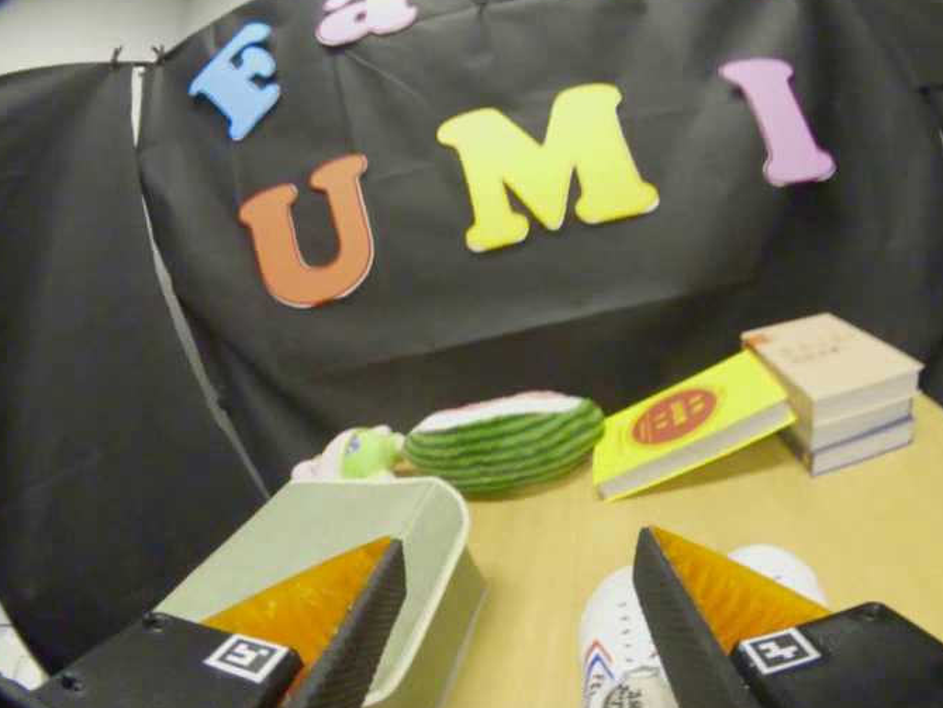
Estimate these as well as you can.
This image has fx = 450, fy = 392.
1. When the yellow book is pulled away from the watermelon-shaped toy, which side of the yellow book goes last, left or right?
Left
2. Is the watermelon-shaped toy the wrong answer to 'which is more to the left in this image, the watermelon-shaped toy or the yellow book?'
No
